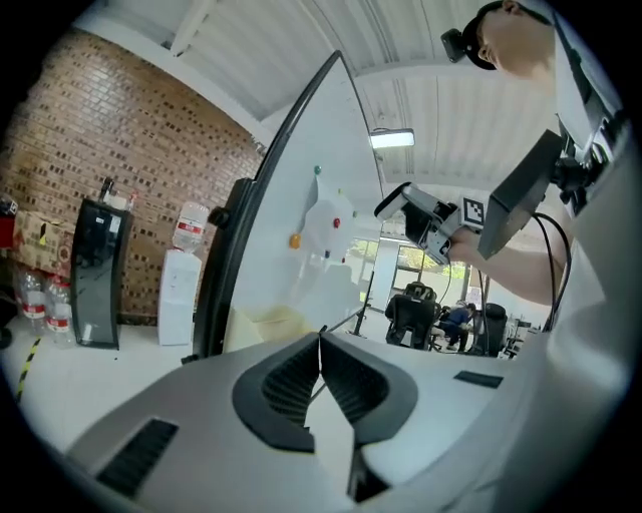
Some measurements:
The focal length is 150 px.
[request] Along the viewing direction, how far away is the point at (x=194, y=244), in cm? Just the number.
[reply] 118.9
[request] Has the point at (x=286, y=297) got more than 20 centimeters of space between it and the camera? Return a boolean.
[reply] True
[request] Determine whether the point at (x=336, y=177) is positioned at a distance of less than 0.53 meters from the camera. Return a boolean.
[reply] True
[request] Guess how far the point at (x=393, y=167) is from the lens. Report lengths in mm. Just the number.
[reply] 2325
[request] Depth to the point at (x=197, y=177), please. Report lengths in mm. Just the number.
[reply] 1312
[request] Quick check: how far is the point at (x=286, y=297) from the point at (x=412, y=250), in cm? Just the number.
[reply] 633.3
